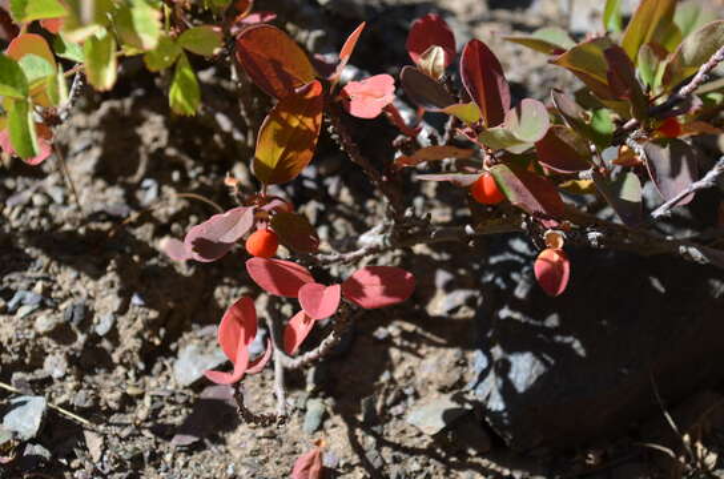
What is the distance between the camera and the green leaf at (544, 40) in inches? Format: JSON -> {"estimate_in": 12.1}
Which is farther from the spot the photo was taken from, the grey stone at (435, 414) or the orange leaf at (289, 136)? Format: JSON -> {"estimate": "grey stone"}
7.2 inches: is the thin twig at (322, 346) farther than that from the camera? Format: JSON -> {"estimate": true}
Let me know how far beyond the red leaf at (236, 339) the spot at (413, 373) sits along the viewing direction. In inches, please. Format: JSON -> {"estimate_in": 2.0}
need distance the spot at (20, 371) to the green leaf at (544, 40)
In inches, please. Format: JSON -> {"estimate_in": 6.5}
Say which is nearer to the lens: the spot at (20, 371) or the spot at (310, 44). Format: JSON -> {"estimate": "spot at (20, 371)"}
